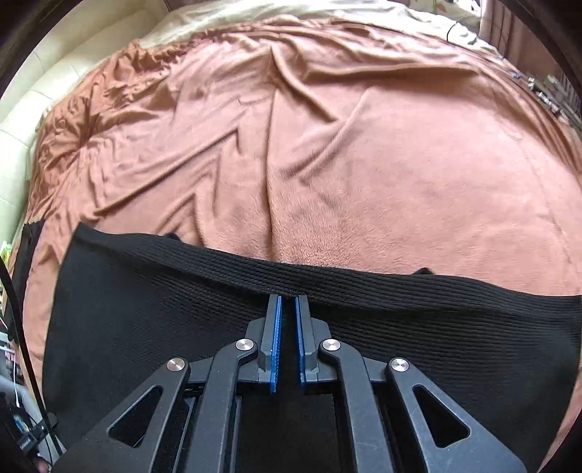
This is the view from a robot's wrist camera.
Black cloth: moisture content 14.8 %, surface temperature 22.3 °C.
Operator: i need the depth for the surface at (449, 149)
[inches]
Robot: 4.1 inches.
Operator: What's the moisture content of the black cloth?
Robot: The black cloth's moisture content is 14.8 %.
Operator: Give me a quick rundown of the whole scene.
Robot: A wrist or gripper camera looks down at a black cloth spread over a wrinkled, pinkish-brown fabric. Two dark gripper fingers with visible screws reach in from the bottom, and one has a blue strip along its inner edge. Some pale padded material shows at the upper left.
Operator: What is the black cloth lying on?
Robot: The black cloth is lying on a pinkish-brown sheet of fabric.
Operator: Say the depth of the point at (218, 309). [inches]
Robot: 5.0 inches.
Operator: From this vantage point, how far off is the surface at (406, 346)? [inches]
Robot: 3.9 inches.
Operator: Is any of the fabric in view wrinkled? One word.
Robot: Yes
